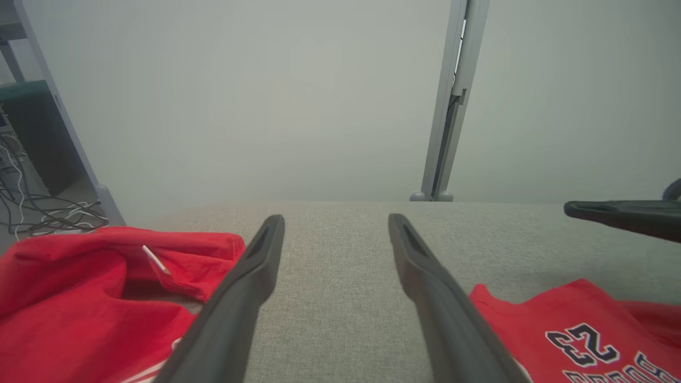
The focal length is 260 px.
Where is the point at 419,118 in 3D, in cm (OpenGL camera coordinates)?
(18.6, 20.4, -61.8)

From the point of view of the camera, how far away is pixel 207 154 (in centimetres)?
70.7

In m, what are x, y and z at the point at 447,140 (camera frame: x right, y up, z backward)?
(0.266, 0.159, -0.651)

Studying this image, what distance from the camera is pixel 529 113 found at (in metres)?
0.595

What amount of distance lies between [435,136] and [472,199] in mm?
218

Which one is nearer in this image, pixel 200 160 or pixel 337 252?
pixel 337 252

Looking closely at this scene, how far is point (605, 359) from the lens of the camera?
0.156 m

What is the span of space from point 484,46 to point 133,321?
0.709m

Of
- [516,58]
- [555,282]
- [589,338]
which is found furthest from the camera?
[516,58]

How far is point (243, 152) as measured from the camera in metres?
0.696

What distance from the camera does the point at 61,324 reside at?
0.157 metres

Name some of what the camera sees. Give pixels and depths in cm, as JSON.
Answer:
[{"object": "grey post", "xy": [452, 96], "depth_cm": 59.8}]

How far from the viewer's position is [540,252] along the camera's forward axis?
29.7 centimetres

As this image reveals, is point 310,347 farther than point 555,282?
No

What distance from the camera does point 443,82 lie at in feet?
1.891

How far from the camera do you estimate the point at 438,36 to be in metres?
0.529

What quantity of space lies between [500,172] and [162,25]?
2.876ft

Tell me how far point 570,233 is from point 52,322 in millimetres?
521
